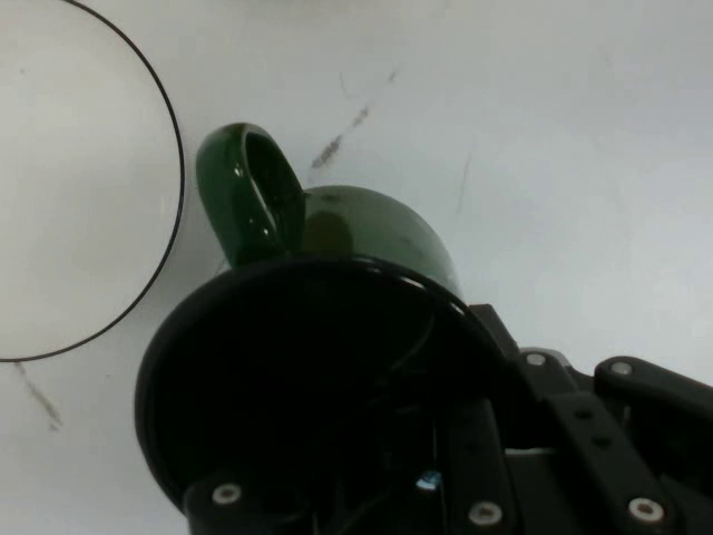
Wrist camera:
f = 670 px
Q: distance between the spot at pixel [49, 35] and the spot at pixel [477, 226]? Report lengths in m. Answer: It's about 0.23 m.
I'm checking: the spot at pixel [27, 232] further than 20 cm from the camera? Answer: yes
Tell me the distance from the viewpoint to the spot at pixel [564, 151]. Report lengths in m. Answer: It's 0.33 m away.
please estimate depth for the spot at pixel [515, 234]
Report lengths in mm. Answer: I'd say 332 mm.
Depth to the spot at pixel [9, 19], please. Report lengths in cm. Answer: Its depth is about 33 cm.
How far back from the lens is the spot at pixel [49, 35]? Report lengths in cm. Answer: Around 34 cm.
